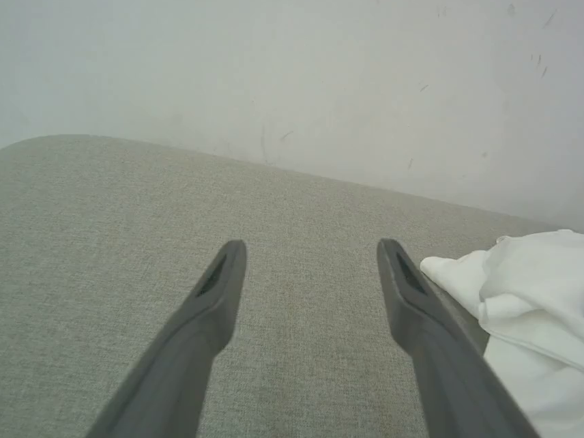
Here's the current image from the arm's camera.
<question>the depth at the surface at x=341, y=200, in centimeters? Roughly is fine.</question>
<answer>approx. 38 cm</answer>
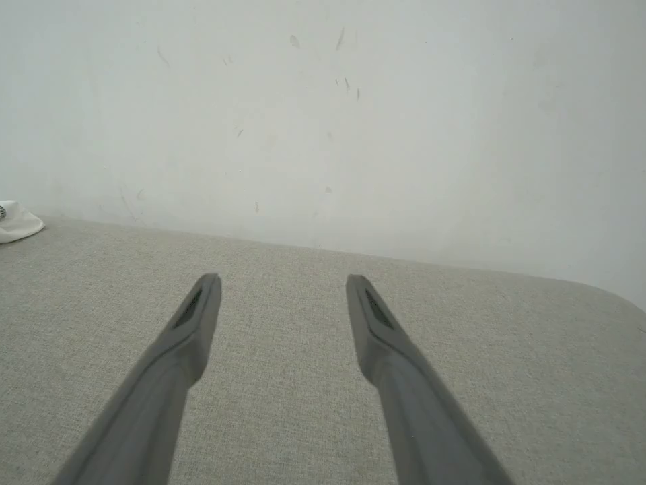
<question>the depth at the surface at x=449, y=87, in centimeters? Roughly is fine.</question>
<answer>approx. 48 cm</answer>
